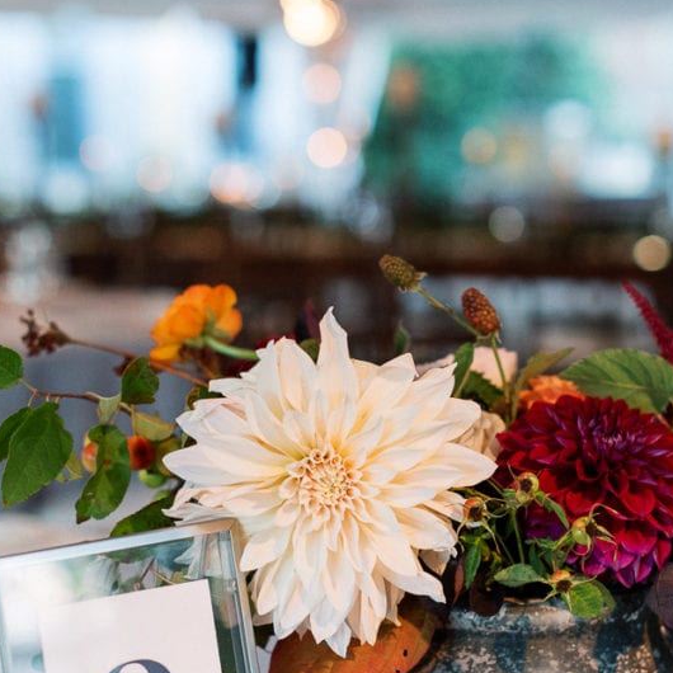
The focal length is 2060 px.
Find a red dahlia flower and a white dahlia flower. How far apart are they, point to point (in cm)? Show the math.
Red dahlia flower: pixel (605, 479), depth ≈ 90.4 cm
White dahlia flower: pixel (333, 483), depth ≈ 87.5 cm
Difference in the image plane ≈ 11.8 cm
Depth difference = 90.4 - 87.5 = 2.9 cm
Distance = sqrt(difference in the image plane^2 + depth difference^2) = sqrt(11.8^2 + 2.9^2) = 12.2 cm
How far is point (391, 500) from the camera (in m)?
0.88
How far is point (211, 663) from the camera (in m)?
0.90
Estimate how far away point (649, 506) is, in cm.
90.1
